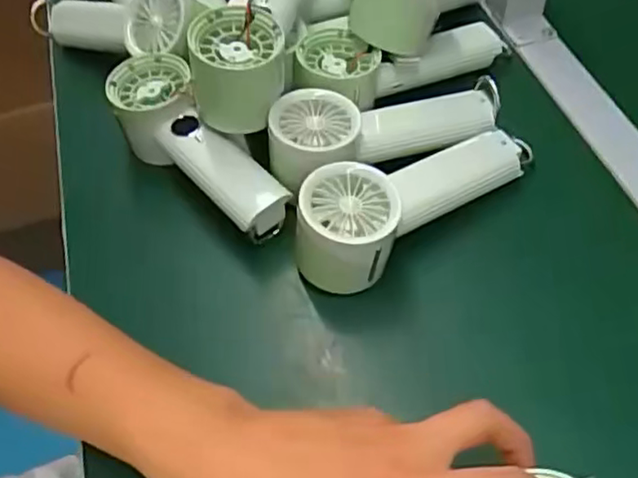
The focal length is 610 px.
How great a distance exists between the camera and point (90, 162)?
24.46 inches

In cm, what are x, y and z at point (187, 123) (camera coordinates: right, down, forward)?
(-9.6, -8.4, 44.9)

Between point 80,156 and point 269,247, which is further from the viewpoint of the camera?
point 80,156

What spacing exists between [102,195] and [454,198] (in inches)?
15.44

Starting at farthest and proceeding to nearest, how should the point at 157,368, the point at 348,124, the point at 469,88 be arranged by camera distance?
the point at 469,88, the point at 348,124, the point at 157,368

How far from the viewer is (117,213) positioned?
66.1 centimetres

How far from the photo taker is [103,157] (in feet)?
2.010

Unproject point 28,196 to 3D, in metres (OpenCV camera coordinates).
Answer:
(-0.632, -0.091, 1.335)

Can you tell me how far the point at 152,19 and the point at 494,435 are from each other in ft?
1.298

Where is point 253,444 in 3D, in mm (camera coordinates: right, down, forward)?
(-29, 91, 273)

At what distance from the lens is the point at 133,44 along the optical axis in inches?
20.13

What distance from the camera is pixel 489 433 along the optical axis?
0.944ft

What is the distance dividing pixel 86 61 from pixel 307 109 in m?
0.248

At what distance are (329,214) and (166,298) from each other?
0.375 m

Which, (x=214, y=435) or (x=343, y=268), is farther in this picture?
(x=343, y=268)

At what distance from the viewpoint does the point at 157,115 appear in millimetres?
442

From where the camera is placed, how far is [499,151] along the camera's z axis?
1.426 ft

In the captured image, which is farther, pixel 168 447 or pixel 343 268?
pixel 343 268

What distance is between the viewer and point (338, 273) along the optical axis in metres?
0.392

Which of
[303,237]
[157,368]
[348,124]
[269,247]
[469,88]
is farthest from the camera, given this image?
[269,247]

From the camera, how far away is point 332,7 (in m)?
0.553

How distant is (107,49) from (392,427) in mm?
417

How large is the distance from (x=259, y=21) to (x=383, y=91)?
111 mm
